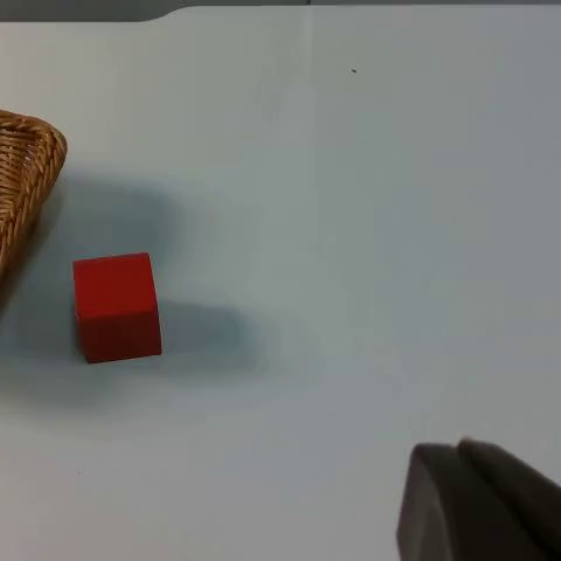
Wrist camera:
**Question:** The cube seen at <118, 306> is how far from the camera?
**Answer:** 16.8in.

**Question:** Looking at the cube seen at <118, 306>, how wide is it?
**Answer:** 2.0in.

